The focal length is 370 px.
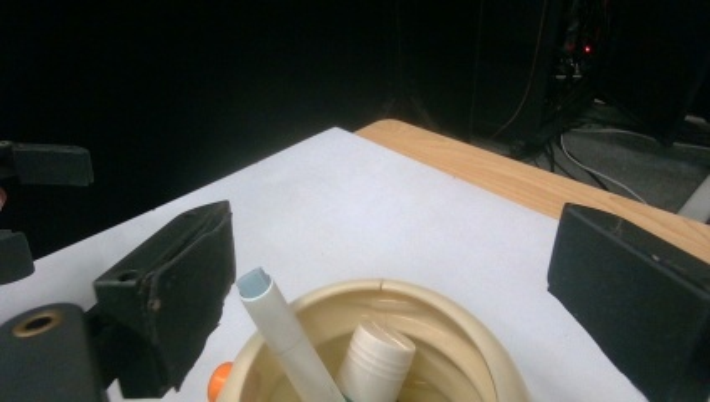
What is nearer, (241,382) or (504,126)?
(241,382)

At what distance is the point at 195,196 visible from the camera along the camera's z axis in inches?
15.73

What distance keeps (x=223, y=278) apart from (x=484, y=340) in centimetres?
8.6

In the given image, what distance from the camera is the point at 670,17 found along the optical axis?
128.0 cm

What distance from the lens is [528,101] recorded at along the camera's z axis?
4.365 ft

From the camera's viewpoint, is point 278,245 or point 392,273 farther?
point 278,245

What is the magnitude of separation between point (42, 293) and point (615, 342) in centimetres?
39.1

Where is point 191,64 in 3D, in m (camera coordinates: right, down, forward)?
(-0.309, -0.259, 0.688)

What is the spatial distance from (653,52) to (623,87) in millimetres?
204

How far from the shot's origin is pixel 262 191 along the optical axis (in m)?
0.392

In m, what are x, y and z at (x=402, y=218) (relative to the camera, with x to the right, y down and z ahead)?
(0.043, 0.016, 0.328)

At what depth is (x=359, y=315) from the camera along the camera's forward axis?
15.7 cm

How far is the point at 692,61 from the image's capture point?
117.7cm

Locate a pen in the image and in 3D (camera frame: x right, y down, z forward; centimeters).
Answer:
[280, 330], at (-2.4, 4.2, 11.8)

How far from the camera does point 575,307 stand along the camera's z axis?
0.258ft

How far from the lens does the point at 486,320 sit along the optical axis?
23.5cm

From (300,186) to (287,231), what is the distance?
7.3 cm

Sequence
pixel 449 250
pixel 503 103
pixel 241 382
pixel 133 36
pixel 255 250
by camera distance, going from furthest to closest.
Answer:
pixel 503 103 → pixel 133 36 → pixel 255 250 → pixel 449 250 → pixel 241 382
